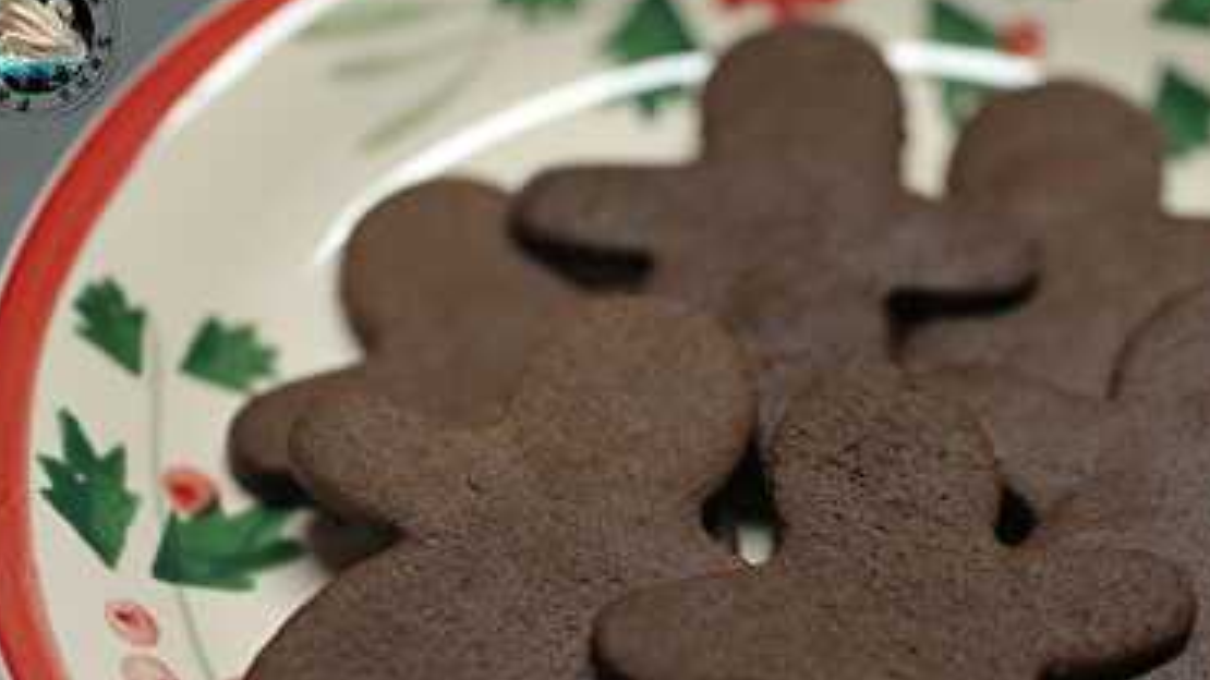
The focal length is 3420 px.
Prompt: Tell me the width of the chocolate cookie near [786, 210] in the real world. Measure in centimetres. Format: JSON
Response: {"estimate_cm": 6}

Prompt: Need depth of the chocolate cookie near [786, 210] from the camera. Measure in centimetres. Format: JSON
Response: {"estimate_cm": 44}

